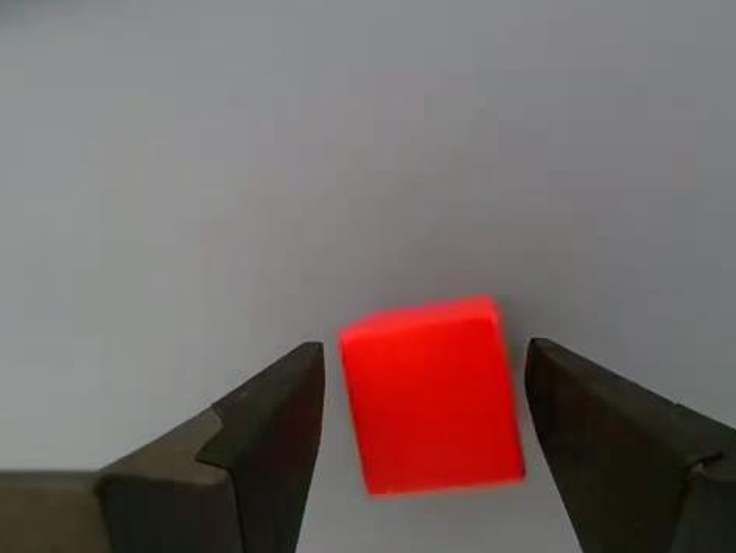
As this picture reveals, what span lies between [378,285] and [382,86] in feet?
0.15

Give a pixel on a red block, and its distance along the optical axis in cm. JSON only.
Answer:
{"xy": [430, 394], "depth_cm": 8.8}

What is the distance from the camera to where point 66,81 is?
127mm

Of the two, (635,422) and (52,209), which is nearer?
(635,422)

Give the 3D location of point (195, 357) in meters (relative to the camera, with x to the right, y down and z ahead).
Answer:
(-0.043, 0.020, 0.127)

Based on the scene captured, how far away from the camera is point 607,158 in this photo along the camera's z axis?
10.9 centimetres

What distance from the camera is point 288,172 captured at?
12.0cm

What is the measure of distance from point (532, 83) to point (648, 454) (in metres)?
0.08

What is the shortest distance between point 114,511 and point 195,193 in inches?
3.81

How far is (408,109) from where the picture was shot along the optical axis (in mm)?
115

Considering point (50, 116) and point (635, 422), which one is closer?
point (635, 422)

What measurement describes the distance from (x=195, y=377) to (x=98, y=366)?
1.06 inches

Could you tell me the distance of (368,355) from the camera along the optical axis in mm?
90

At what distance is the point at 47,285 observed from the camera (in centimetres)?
13.2

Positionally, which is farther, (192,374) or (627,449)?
(192,374)

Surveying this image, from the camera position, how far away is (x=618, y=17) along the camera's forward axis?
0.11 meters

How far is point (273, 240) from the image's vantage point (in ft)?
0.40

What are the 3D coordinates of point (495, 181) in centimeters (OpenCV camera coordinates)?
(2.9, -2.1, 11.3)
